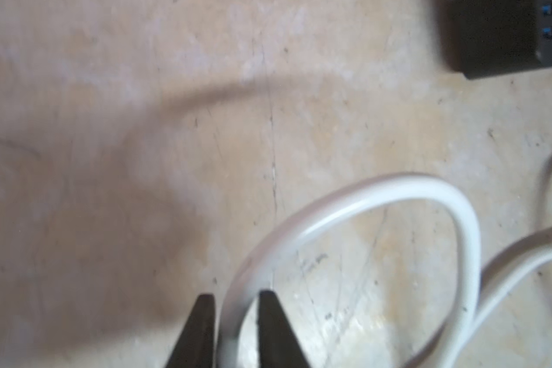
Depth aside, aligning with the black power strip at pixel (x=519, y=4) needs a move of 13 centimetres to the right and 8 centimetres up.
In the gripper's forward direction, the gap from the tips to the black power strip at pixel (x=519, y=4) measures 9 centimetres.
